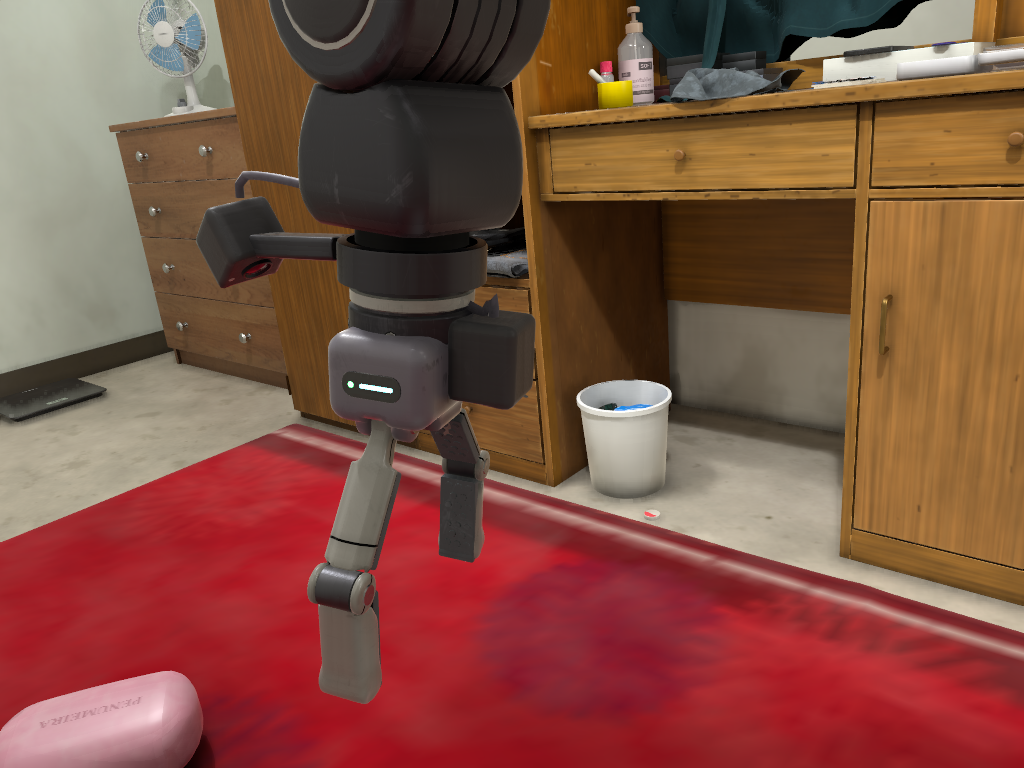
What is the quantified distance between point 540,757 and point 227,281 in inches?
9.54

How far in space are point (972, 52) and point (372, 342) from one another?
1327mm

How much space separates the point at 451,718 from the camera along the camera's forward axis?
0.378 m

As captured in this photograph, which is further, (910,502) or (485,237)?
(485,237)

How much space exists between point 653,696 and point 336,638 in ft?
0.674

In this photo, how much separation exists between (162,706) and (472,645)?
153 mm

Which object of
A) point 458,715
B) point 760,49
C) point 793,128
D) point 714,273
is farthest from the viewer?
point 714,273

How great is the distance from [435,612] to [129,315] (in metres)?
2.950

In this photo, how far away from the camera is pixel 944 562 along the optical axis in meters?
1.234

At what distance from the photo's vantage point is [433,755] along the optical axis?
0.356 m

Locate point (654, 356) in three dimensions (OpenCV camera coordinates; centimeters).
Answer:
(35.3, -6.8, 194.7)

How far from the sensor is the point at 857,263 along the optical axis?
1.180 meters

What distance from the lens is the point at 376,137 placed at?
20.4 centimetres

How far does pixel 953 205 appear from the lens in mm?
1074

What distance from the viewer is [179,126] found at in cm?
240.7

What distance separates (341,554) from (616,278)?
5.217ft

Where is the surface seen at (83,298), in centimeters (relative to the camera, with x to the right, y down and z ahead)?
(-156.8, -31.3, 287.8)

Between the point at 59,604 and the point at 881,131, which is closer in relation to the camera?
the point at 59,604

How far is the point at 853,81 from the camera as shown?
118.6 centimetres

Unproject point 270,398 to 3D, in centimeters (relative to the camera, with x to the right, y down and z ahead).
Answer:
(-75.6, 4.5, 246.3)

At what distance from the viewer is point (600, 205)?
66.12 inches

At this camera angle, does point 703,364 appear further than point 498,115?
Yes

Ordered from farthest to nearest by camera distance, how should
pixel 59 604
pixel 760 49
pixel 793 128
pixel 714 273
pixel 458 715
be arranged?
pixel 714 273 > pixel 760 49 > pixel 793 128 > pixel 59 604 > pixel 458 715
